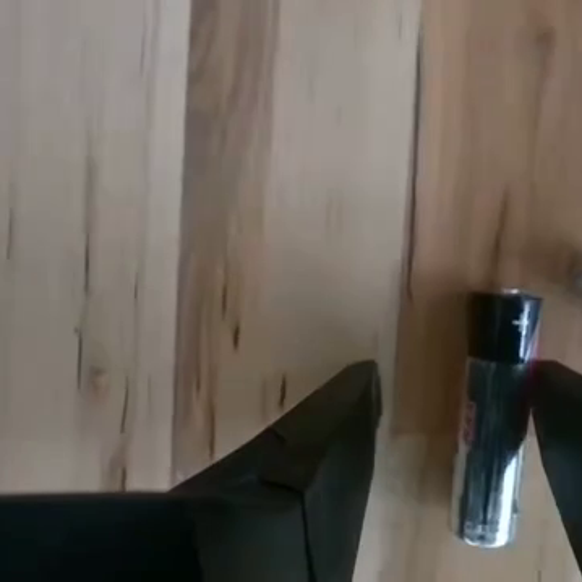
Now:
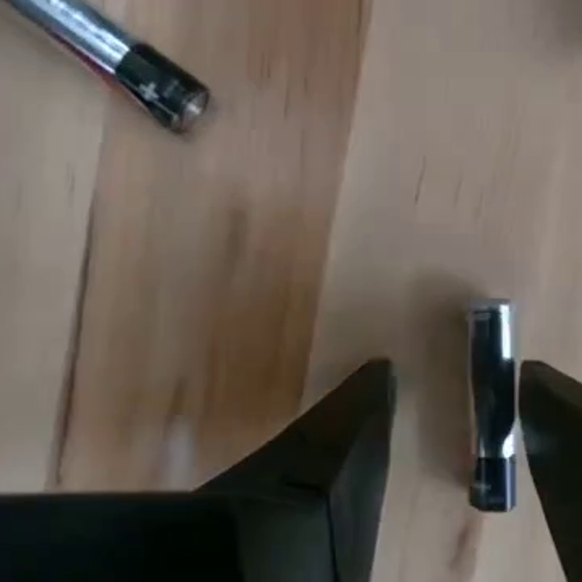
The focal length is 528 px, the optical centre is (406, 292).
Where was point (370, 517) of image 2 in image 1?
on the gripper
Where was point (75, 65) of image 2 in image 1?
out of view
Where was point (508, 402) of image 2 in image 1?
on the gripper
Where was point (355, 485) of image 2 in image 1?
on the gripper
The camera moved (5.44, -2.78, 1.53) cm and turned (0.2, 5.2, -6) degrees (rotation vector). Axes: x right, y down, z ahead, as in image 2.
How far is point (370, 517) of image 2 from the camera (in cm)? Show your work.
In image 1: it moves with the camera, so can't triangulate
Depth by eye ≈ 8.3 cm
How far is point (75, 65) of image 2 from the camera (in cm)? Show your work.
In image 1: out of view, so can't triangulate
Depth by eye ≈ 8.2 cm
